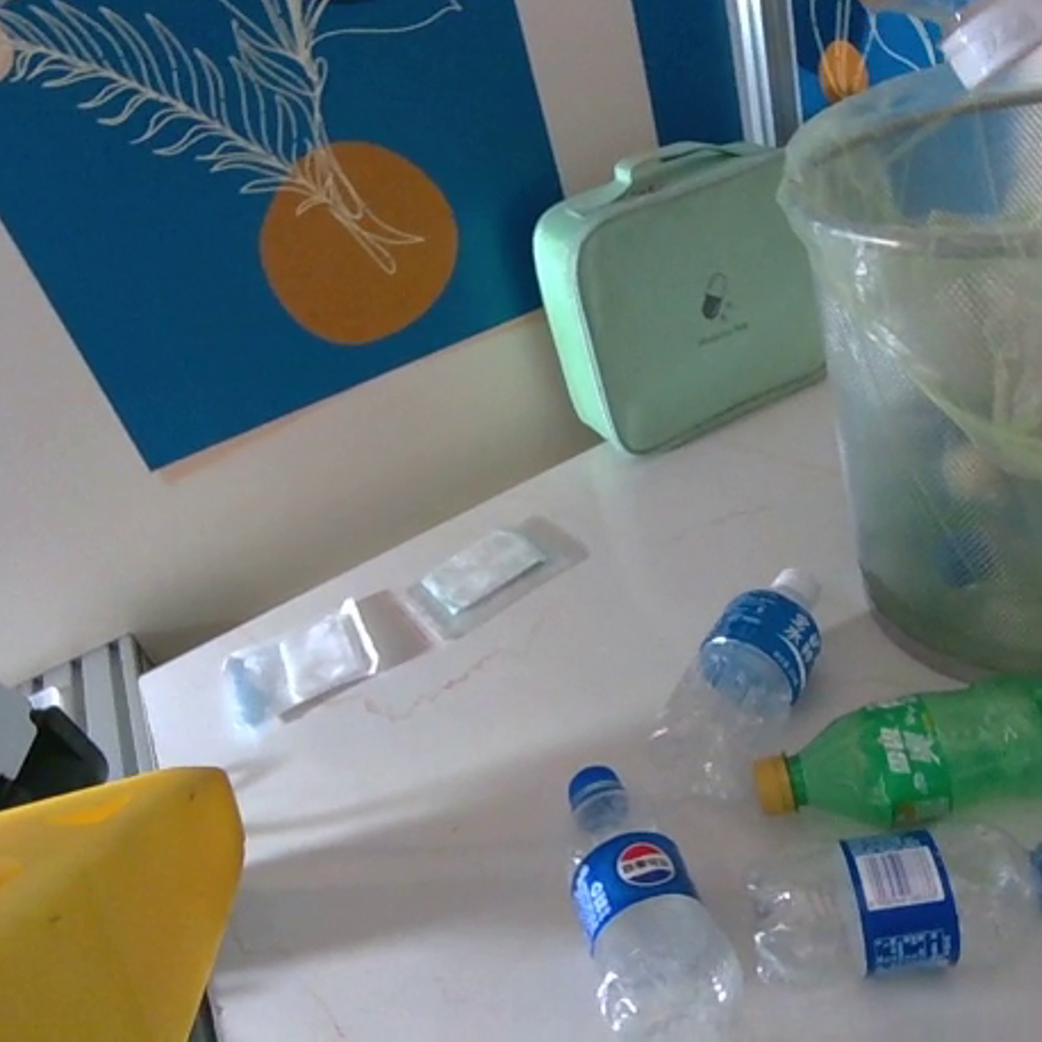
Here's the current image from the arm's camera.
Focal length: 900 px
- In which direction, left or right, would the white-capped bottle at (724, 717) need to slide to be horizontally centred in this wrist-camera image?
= left
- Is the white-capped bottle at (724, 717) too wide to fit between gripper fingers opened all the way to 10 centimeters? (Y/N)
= N
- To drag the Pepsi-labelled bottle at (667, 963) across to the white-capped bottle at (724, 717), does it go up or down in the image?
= up
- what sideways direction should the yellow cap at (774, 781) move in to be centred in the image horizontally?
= left
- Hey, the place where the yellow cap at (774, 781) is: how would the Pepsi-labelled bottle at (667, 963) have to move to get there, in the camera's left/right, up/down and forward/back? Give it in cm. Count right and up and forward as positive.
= [+5.7, +5.4, +7.8]
